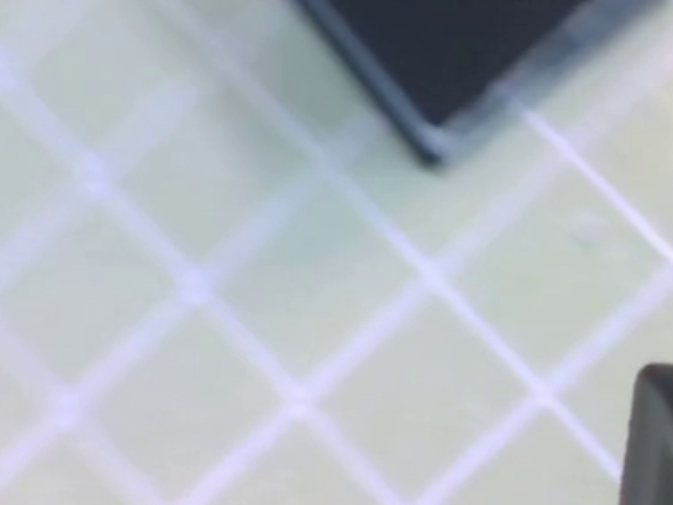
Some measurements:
**Distance, the spot at pixel (x=636, y=331) to the spot at pixel (x=320, y=429)? Measure in millimetres. Tell me briefly.**
Estimated: 83 millimetres.

**Depth of the spot at pixel (x=252, y=398) from the viewer? Measure in millimetres. Tell me briefly.**
Looks like 280 millimetres.

**Measure the straight-line distance from the spot at pixel (x=15, y=382) to the spot at pixel (x=22, y=398). Measure in millimetres. Tell me briefly.**
The distance is about 5 millimetres.

**How far is it from the spot at pixel (x=272, y=261) over to the spot at pixel (x=516, y=163)? Measure in millimetres. Tell me briefly.**
Approximately 68 millimetres.

**Compute the depth of the spot at pixel (x=272, y=261) in camera coordinates. Measure in millimetres. Tell me briefly.**
It's about 282 millimetres away.

**quick q: the spot at pixel (x=22, y=398) under 660 millimetres from the cam?**
Yes

